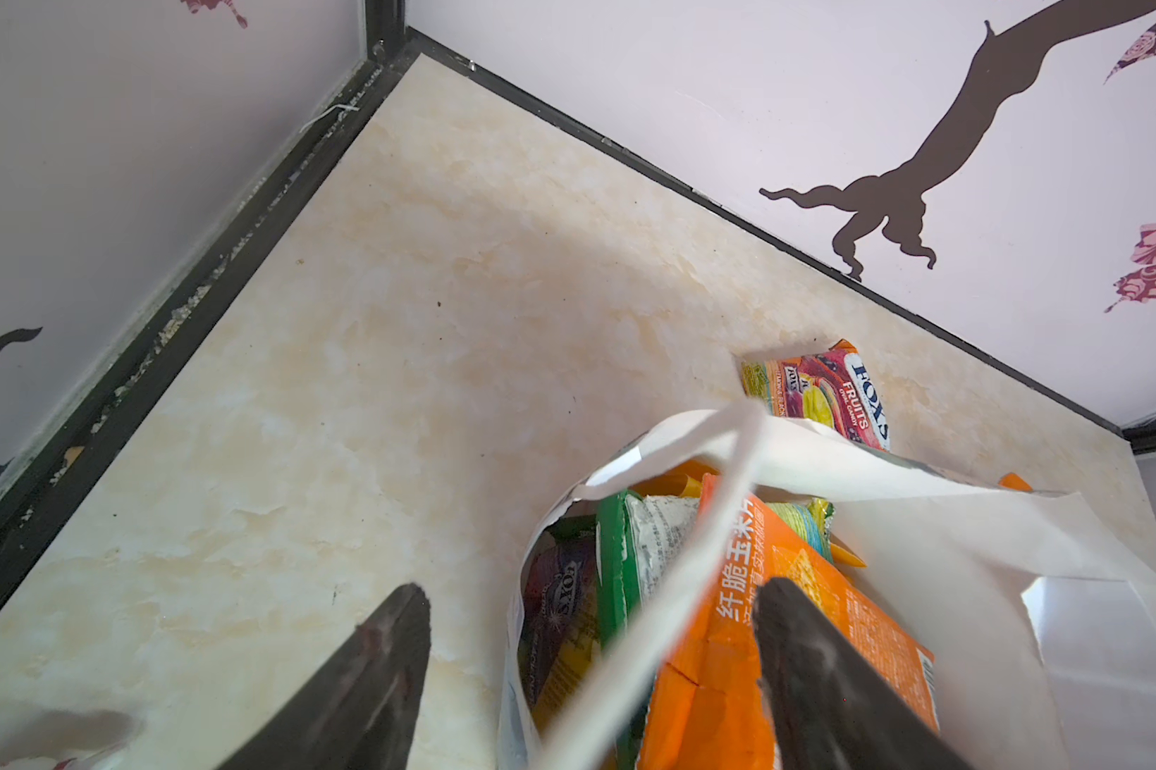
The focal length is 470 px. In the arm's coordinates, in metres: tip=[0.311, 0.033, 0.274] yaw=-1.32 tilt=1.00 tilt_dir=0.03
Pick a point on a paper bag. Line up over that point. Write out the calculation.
Paper bag: pixel (968, 583)
Where the gripper would land: (453, 618)
Error right in the picture ~ 0.207 m
Error up in the picture ~ 0.012 m
Picture right, in the arm's axes = (cos(yaw), sin(yaw)) = (cos(-1.32), sin(-1.32)) = (0.248, -0.969)
Picture up, in the arm's axes = (-sin(yaw), cos(yaw)) = (0.969, 0.248)
Move = error right * picture right + error up * picture up = 0.207 * (0.248, -0.969) + 0.012 * (0.969, 0.248) = (0.063, -0.198) m
New position = tip + move = (0.311, 0.033) + (0.063, -0.198) = (0.374, -0.165) m
Distance to move = sqrt(0.063**2 + (-0.198)**2) = 0.208 m
Lined up before the move (within 0.02 m)? 0.208 >= 0.02, so no
